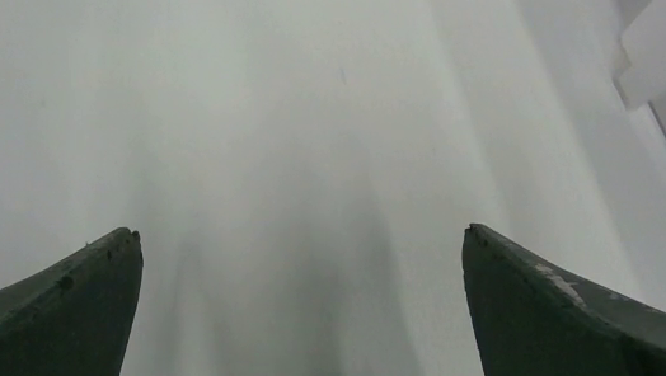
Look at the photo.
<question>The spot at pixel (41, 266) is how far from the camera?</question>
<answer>roughly 0.189 metres</answer>
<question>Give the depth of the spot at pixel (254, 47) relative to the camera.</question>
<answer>roughly 0.219 metres</answer>
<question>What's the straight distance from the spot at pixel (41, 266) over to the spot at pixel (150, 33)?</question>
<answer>roughly 0.100 metres</answer>
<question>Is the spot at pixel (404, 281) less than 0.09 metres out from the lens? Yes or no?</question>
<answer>no</answer>
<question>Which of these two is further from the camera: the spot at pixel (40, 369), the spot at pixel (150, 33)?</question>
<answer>the spot at pixel (150, 33)</answer>
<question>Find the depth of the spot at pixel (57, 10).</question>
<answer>roughly 0.222 metres</answer>
